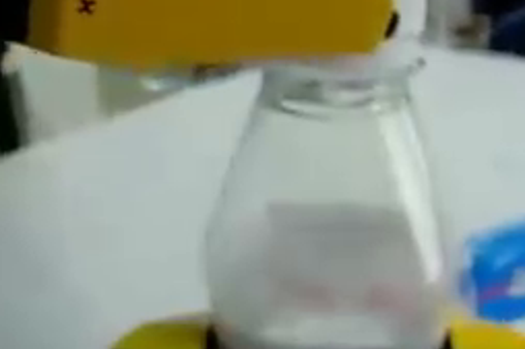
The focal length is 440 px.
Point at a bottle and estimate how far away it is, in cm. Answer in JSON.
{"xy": [327, 267], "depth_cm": 7.6}
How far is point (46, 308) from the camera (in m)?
0.207
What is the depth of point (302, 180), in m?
0.076
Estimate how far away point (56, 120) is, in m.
1.635
